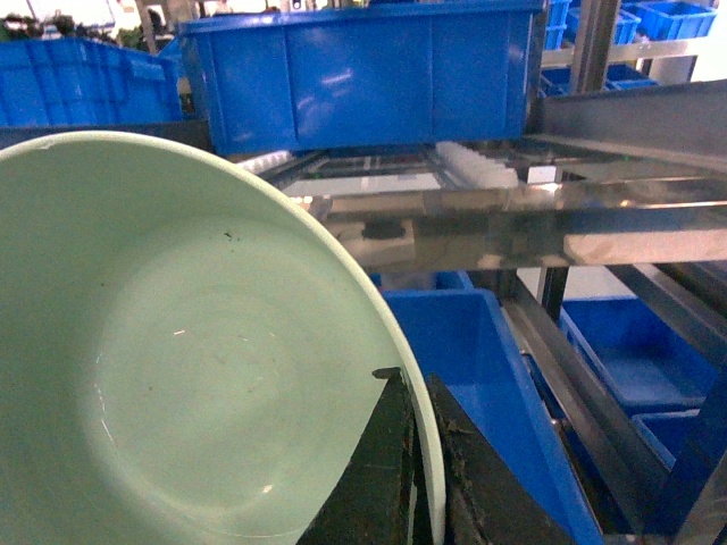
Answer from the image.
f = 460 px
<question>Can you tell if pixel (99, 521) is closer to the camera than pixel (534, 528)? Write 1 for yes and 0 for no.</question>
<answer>0</answer>
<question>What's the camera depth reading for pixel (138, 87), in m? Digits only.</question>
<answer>0.824</answer>
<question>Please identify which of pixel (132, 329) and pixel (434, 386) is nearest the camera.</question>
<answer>pixel (434, 386)</answer>
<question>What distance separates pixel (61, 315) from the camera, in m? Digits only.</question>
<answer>0.113</answer>
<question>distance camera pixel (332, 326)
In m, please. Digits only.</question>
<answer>0.107</answer>
